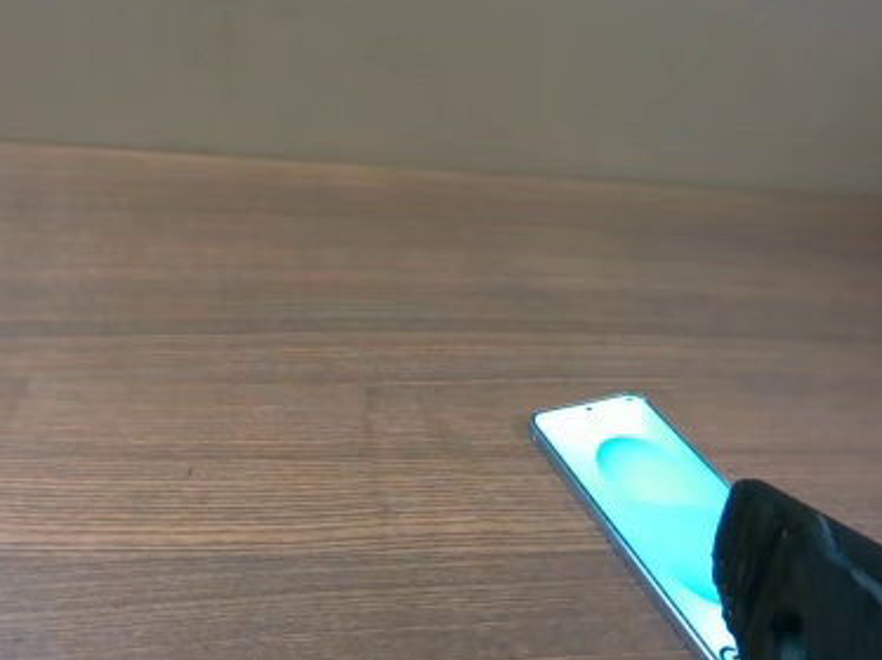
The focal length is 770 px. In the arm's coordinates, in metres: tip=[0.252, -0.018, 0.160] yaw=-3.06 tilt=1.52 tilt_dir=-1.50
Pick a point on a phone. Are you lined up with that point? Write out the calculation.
Phone: at (654, 491)
Going straight down, the gripper lands: below the picture
Offset right in the picture ~ 0.154 m
Offset up in the picture ~ 0.178 m
Picture right, in the arm's axes = (cos(yaw), sin(yaw)) = (cos(-3.06), sin(-3.06)) = (-0.997, -0.082)
Picture up, in the arm's axes = (-sin(yaw), cos(yaw)) = (0.082, -0.997)
Move = offset right * picture right + offset up * picture up = 0.154 * (-0.997, -0.082) + 0.178 * (0.082, -0.997) = (-0.139, -0.190) m
New position = tip + move = (0.252, -0.018) + (-0.139, -0.190) = (0.113, -0.208) m
Length of the move = sqrt((-0.139)**2 + (-0.190)**2) = 0.235 m
Lined up (within 0.02 m)? 0.235 >= 0.02, so no
